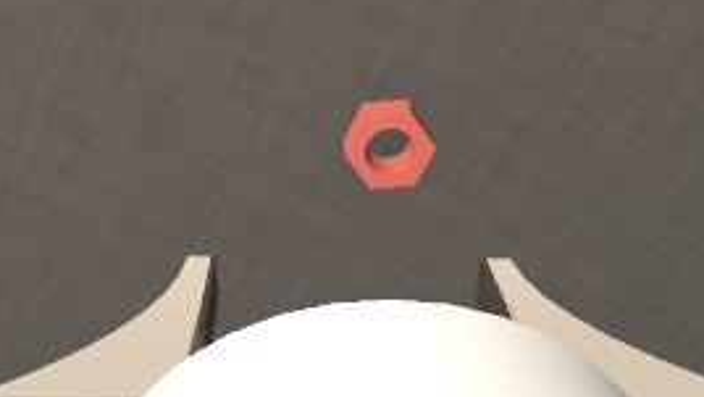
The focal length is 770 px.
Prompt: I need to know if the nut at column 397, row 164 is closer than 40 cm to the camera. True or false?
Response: true

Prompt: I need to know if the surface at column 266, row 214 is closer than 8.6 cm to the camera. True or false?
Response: false

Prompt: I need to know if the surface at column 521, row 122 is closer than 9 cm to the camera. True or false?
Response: false

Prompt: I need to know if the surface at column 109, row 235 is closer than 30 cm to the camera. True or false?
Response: true

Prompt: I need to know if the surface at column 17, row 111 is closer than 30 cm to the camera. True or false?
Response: true

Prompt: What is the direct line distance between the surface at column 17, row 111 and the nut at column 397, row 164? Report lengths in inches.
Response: 3.9 in

